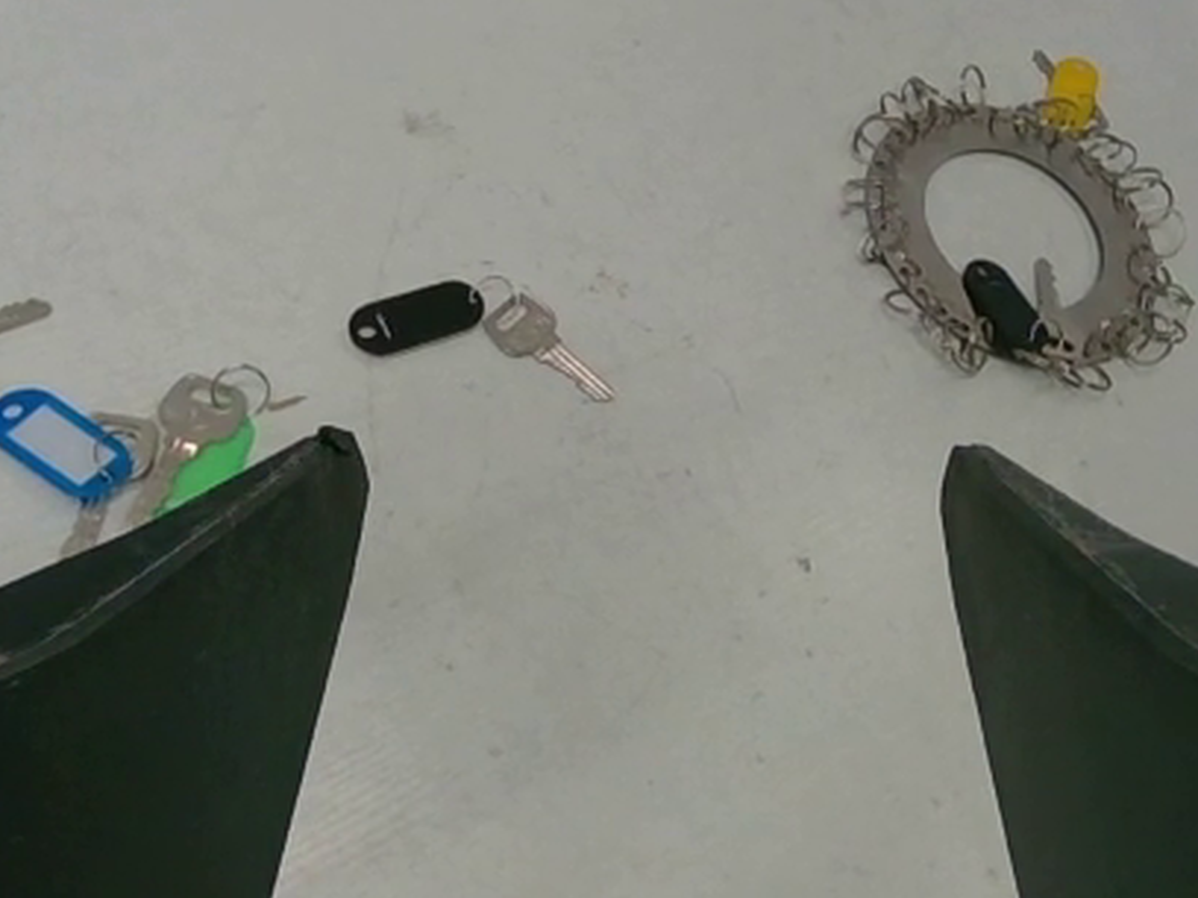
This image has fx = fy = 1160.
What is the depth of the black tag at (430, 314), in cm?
40.4
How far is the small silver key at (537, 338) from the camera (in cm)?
42.0
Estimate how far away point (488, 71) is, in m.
0.474
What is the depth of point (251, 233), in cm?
40.9
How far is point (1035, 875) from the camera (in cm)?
11.0
